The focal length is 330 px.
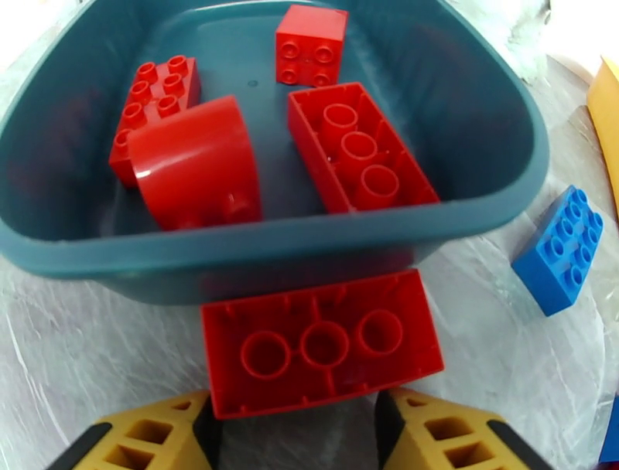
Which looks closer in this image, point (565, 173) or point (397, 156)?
point (397, 156)

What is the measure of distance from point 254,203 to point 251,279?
3.0 cm

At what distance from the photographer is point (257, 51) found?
0.166 metres

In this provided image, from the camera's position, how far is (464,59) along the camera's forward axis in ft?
0.302

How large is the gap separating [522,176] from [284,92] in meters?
0.124

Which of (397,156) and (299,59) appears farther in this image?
(299,59)

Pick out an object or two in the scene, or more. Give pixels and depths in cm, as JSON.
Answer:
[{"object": "dark teal tub", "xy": [100, 259], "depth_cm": 4.4}, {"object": "upturned red lego", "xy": [359, 151], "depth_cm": 11.4}, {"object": "studded red lego", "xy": [155, 85], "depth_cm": 12.6}, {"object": "flat blue lego", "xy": [559, 251], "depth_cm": 10.1}, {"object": "long red lego", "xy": [322, 343], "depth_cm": 7.8}]

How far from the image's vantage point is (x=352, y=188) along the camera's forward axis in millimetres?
113

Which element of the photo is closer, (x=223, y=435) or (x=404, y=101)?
(x=223, y=435)

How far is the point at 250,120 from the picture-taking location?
13.9 cm

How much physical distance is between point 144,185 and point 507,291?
137mm

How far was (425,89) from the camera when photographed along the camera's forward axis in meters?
0.121

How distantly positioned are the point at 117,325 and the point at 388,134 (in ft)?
0.399

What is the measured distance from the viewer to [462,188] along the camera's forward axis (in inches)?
4.01

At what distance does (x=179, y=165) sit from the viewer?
0.251 feet

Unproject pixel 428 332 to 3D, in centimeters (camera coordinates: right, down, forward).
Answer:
(3.4, 2.4, 8.0)

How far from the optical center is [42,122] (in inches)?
3.06

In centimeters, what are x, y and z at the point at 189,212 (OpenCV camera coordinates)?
(-3.0, -0.8, 8.5)
